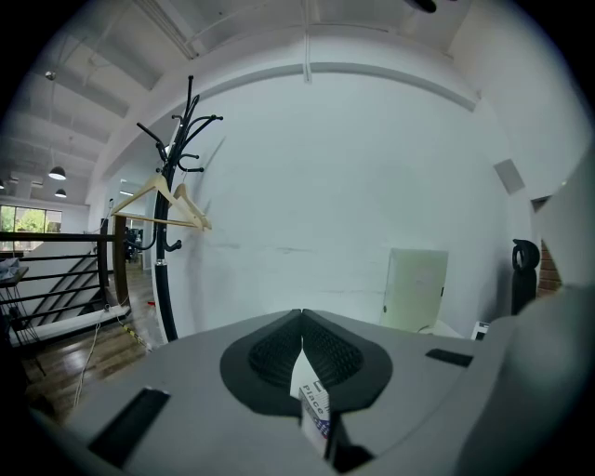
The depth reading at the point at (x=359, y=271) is 0.50 m.
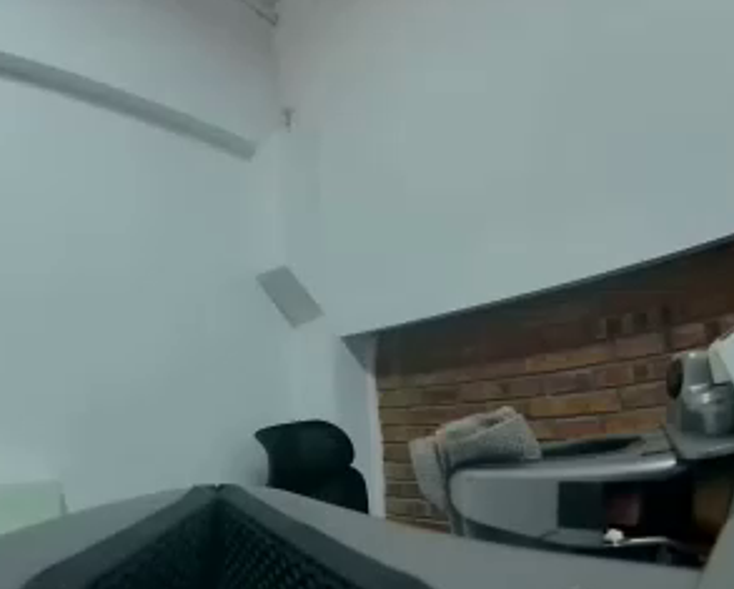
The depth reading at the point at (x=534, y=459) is 0.20 m.
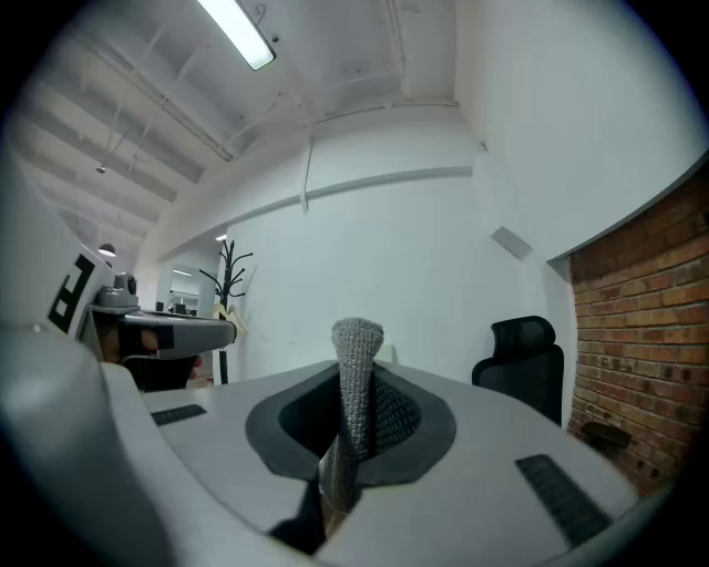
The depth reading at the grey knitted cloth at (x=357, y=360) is 0.09 m.
